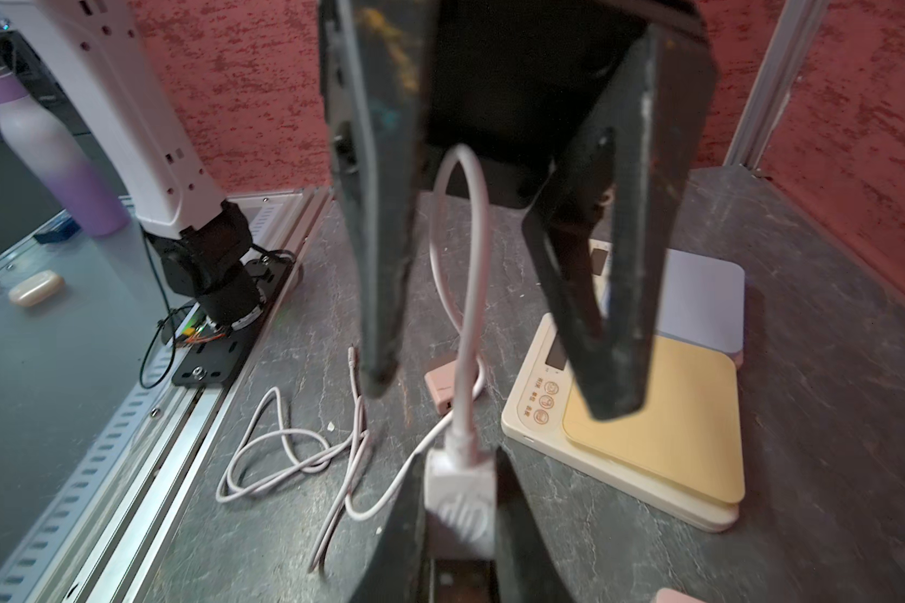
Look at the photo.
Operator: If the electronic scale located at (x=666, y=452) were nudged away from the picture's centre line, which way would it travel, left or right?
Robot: right
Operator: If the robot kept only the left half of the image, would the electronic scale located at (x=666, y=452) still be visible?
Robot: no
